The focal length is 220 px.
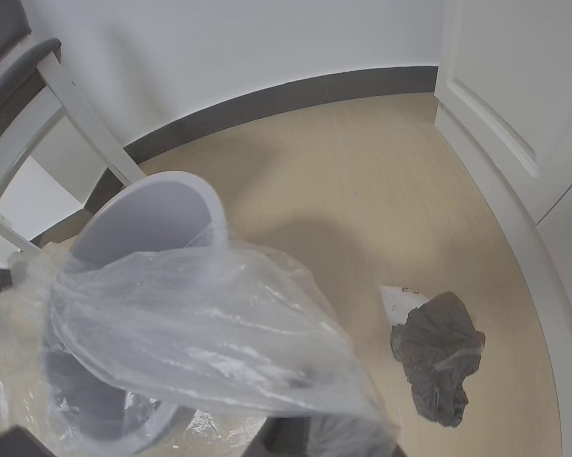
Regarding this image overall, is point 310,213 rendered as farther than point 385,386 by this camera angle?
Yes

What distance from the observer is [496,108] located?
238 millimetres

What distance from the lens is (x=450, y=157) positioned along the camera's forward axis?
41.9cm

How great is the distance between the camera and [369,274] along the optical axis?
328 mm

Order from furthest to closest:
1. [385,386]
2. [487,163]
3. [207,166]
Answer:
[207,166] → [487,163] → [385,386]

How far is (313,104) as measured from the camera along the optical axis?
67.5cm

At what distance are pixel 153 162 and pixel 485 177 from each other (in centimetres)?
101.4

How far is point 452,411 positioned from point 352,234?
1.005 feet

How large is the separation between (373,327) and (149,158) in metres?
0.96

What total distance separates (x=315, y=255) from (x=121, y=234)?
285mm

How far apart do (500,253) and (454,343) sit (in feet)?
0.96

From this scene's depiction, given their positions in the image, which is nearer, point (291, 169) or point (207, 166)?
point (291, 169)

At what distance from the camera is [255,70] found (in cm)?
59.3

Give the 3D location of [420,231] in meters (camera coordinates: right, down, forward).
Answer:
(0.233, 0.002, 0.342)

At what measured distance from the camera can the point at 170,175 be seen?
19.3cm

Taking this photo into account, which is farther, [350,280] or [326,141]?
[326,141]

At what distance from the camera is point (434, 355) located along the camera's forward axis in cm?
13.1

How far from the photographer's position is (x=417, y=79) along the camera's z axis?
56.1 cm

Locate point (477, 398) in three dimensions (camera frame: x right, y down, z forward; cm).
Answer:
(25.3, 22.6, 17.5)

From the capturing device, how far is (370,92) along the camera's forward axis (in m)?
0.62

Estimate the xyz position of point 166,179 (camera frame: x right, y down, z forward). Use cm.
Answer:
(-11.0, -4.6, 19.4)

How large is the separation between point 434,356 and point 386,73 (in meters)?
0.75

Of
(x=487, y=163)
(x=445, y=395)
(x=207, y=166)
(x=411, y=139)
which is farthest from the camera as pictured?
(x=207, y=166)
